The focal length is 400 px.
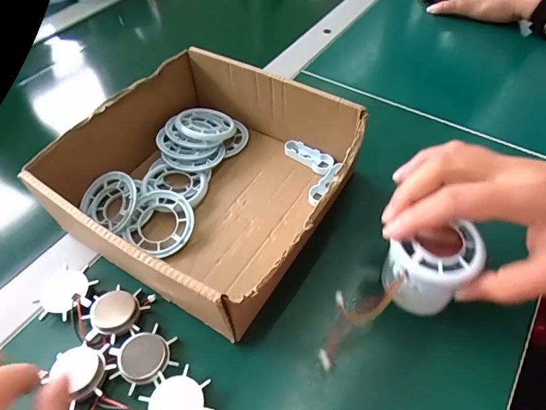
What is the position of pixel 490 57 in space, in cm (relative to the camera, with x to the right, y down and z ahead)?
(29.5, -20.0, 53.7)

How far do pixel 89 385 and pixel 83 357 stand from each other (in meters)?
0.020

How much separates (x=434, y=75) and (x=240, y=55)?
1.961 feet

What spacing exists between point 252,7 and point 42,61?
550mm

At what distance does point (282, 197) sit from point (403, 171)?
0.368 feet

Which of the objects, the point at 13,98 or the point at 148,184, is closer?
the point at 148,184

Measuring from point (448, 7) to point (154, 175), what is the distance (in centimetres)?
45.4

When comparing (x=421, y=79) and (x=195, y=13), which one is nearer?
(x=421, y=79)

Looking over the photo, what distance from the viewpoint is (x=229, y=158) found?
377 mm

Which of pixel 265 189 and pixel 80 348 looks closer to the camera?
pixel 80 348

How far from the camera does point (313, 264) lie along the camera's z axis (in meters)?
0.327

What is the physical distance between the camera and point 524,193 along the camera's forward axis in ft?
0.715

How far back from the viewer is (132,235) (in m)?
0.320

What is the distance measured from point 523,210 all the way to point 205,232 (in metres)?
0.222

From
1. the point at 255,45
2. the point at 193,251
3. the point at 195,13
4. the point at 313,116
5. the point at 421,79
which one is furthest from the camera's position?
the point at 255,45

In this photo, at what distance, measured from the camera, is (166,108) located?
0.387 meters

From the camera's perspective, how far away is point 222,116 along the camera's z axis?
39.1 centimetres

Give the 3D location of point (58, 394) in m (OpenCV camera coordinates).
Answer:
(-0.097, 0.085, 0.178)

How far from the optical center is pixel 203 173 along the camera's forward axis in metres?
0.357

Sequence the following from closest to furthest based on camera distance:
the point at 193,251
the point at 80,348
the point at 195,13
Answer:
the point at 80,348, the point at 193,251, the point at 195,13

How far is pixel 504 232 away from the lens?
0.783 ft

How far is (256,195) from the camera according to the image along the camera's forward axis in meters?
0.351

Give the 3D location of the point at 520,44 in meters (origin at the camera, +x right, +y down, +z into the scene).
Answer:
(0.321, -0.208, 0.513)
